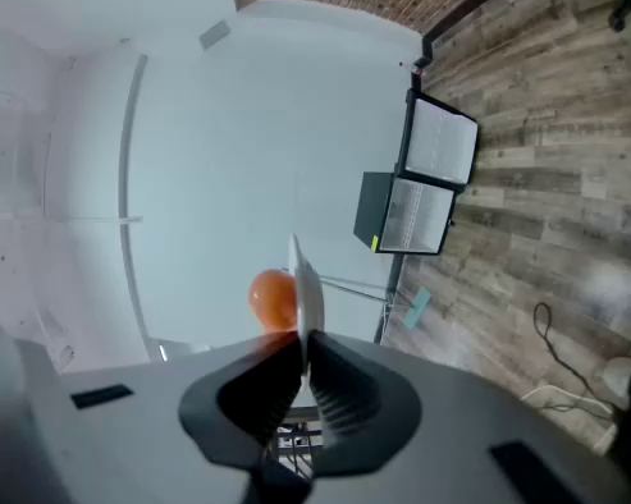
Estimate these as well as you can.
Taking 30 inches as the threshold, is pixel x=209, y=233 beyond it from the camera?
yes
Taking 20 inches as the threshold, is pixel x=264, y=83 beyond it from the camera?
yes
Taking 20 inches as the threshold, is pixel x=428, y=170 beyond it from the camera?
yes
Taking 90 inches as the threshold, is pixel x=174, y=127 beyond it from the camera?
no
